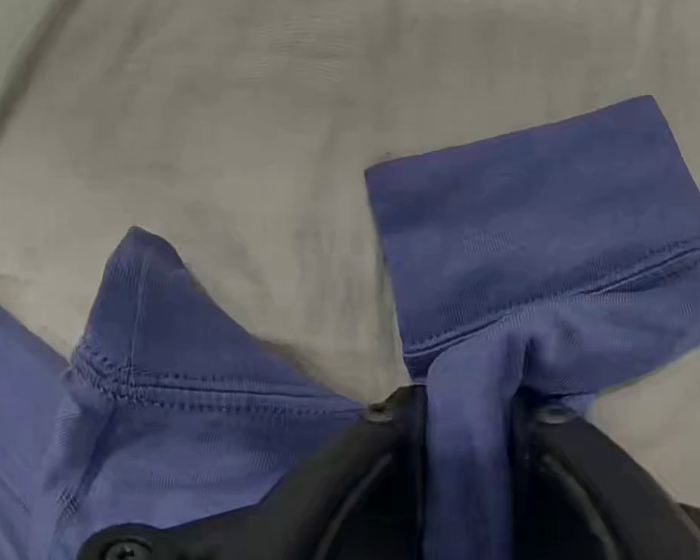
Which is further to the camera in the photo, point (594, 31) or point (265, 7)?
point (265, 7)

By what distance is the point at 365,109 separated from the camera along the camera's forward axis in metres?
0.12

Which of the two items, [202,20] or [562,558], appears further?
[202,20]

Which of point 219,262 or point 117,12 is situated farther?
point 117,12

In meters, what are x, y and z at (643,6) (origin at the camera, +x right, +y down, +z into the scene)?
(0.097, -0.093, 0.100)

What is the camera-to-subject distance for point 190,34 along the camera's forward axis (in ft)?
0.44

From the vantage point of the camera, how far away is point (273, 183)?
12.0 centimetres

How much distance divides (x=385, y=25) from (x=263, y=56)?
41 millimetres

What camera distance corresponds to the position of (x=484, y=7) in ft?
0.37

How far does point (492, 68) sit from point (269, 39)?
0.243 feet

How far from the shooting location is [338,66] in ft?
0.39

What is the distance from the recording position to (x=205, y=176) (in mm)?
122

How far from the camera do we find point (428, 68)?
0.370ft

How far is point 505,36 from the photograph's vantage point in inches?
4.29

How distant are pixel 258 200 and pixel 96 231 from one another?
0.196 ft

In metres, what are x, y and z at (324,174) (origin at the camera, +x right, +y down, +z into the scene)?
(-0.008, -0.029, 0.119)

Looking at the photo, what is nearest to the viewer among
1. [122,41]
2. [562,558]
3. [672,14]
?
[562,558]

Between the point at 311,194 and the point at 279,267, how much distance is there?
2.2 cm

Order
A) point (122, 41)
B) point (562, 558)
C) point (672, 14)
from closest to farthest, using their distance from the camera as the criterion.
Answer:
point (562, 558) < point (672, 14) < point (122, 41)

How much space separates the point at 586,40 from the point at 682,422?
0.12m

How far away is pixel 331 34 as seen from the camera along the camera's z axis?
0.12 m

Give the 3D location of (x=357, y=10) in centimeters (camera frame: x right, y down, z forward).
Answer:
(-0.2, -8.6, 12.0)

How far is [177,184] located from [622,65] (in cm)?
14.4
